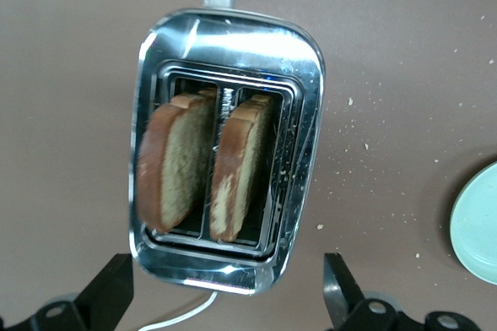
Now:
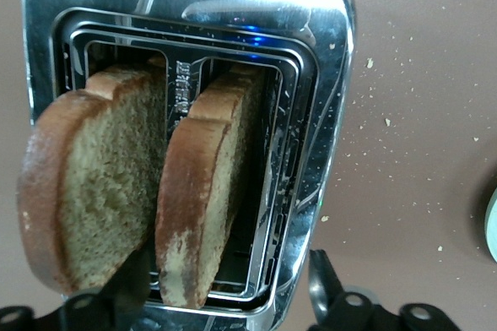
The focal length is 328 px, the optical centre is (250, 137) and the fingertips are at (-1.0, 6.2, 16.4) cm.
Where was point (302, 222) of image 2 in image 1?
[297, 191]
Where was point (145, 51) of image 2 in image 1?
[205, 83]
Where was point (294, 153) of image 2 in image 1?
[291, 146]
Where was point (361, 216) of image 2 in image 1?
[350, 225]
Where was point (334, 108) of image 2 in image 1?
[314, 116]
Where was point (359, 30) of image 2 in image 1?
[342, 79]
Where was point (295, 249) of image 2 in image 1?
[293, 214]
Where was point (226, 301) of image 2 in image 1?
[245, 253]
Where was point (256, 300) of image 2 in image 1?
[265, 255]
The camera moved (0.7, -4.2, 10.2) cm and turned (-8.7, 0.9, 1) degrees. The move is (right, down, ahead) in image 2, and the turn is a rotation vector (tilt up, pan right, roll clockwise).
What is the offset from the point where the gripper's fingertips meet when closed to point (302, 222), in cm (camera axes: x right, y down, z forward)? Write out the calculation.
Same point in image 1: (297, 191)
Lens distortion: small
With the camera's turn undone = (297, 191) rotated by (8.7, -0.9, -1) degrees = (292, 140)
Shift in y = 140 - 222 = -82 px
Pixels from centre = 140 - 137 = 3 px
Depth = (focal length * move down - pixels from centre * move ahead) / shift = (328 * (-4.2) - 3 * 10.2) / (-82) = (-1377.6 - 30.6) / (-82) = -1408.2 / (-82) = 17.2 cm
Right of the camera = (x - centre x) * depth / focal length = (302 - 250) * 17.2 / 328 = 2.7 cm
Down from the camera = (y - centre y) * depth / focal length = (222 - 137) * 17.2 / 328 = 4.5 cm
From the fingertips = (right, down, depth) - fingertips = (2.7, 4.5, 17.2) - (-1.0, 6.2, 16.4) = (3.7, -1.7, 0.8) cm
Between the fingers? maybe
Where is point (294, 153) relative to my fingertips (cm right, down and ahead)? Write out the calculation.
Same point in image 1: (291, 146)
Lens distortion: small
With the camera's turn undone = (291, 146) rotated by (8.7, -0.9, -1) degrees = (286, 95)
Shift in y = 95 - 153 = -58 px
Pixels from centre = 95 - 137 = -42 px
Depth = (focal length * move down - pixels from centre * move ahead) / shift = (328 * (-4.2) - (-42) * 10.2) / (-58) = (-1377.6 - (-428.4)) / (-58) = -949.2 / (-58) = 16.4 cm
Right of the camera = (x - centre x) * depth / focal length = (294 - 250) * 16.4 / 328 = 2.2 cm
Down from the camera = (y - centre y) * depth / focal length = (153 - 137) * 16.4 / 328 = 0.8 cm
From the fingertips = (right, down, depth) - fingertips = (2.2, 0.8, 16.4) - (-1.0, 6.2, 16.4) = (3.2, -5.4, 0.0) cm
Between the fingers? no
